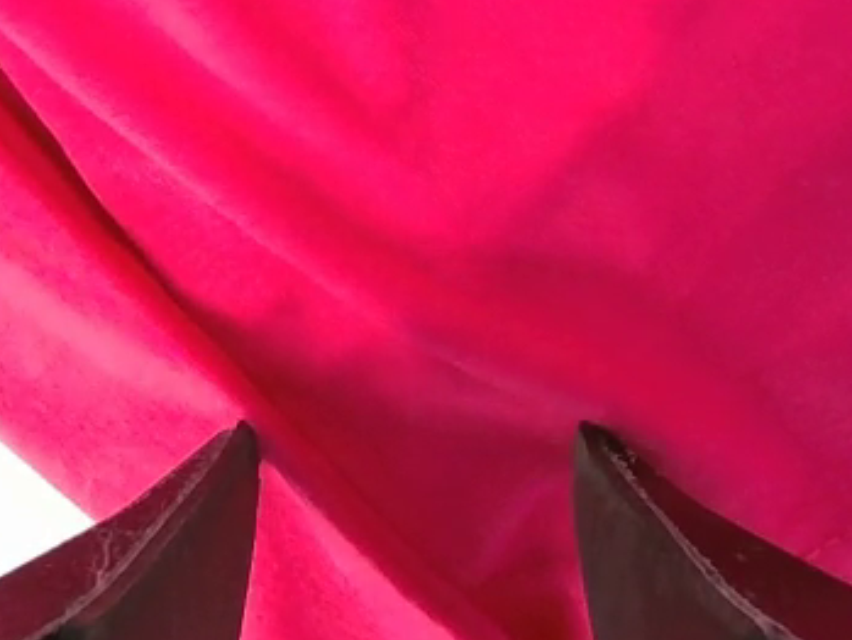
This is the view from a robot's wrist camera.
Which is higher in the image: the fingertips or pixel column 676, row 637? the fingertips
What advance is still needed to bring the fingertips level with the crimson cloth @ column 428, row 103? 2 cm
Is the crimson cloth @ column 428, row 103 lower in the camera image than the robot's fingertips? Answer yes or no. no
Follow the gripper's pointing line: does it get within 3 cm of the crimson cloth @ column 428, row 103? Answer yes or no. no
